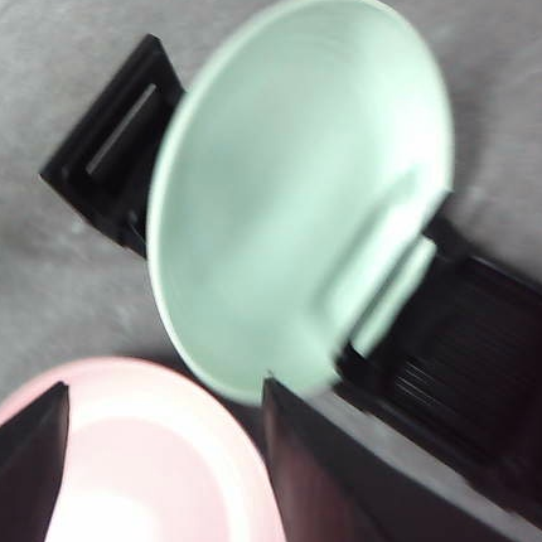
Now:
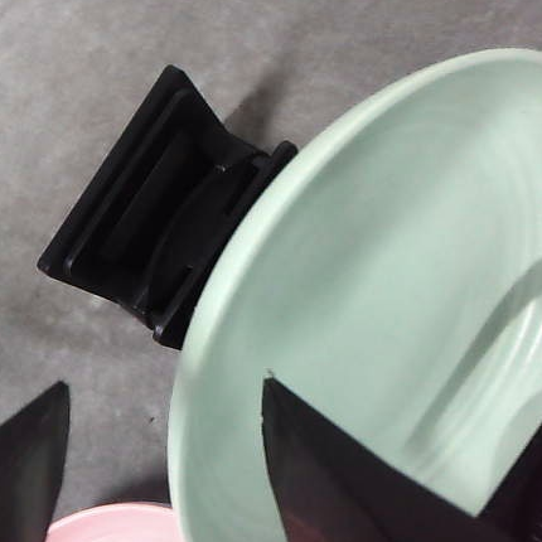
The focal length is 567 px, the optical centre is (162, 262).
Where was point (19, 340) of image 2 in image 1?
[9, 260]
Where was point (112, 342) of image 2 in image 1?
[88, 258]
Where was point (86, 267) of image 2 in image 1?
[76, 184]
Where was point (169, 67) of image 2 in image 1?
[147, 36]
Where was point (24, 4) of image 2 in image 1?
[26, 2]
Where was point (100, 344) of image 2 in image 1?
[78, 260]
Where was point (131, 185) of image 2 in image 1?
[115, 120]
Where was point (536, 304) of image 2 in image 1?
[396, 205]
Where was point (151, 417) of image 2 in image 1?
[119, 315]
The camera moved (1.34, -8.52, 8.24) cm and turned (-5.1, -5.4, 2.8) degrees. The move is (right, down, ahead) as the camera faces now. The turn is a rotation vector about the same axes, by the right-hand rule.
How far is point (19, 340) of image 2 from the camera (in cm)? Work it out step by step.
In image 1: (9, 260)
Lens distortion: small
Corrected for the turn = (9, 260) rotated by (5.1, 5.4, -2.8) degrees = (63, 216)
Parallax in y = 216 - 340 = -124 px
Pixels from centre = 216 - 262 = -46 px
Depth = (focal length * move down - pixels from centre * move ahead) / parallax = (567 * (-8.52) - (-46) * 8.24) / (-124) = (-4830.84 - (-379.04)) / (-124) = -4451.8 / (-124) = 35.9 cm
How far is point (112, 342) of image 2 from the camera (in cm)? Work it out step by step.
In image 1: (88, 258)
Lens distortion: small
Corrected for the turn = (88, 258) rotated by (5.1, 5.4, -2.8) degrees = (140, 210)
Parallax in y = 210 - 342 = -132 px
Pixels from centre = 210 - 262 = -52 px
Depth = (focal length * move down - pixels from centre * move ahead) / parallax = (567 * (-8.52) - (-52) * 8.24) / (-132) = (-4830.84 - (-428.48)) / (-132) = -4402.36 / (-132) = 33.4 cm
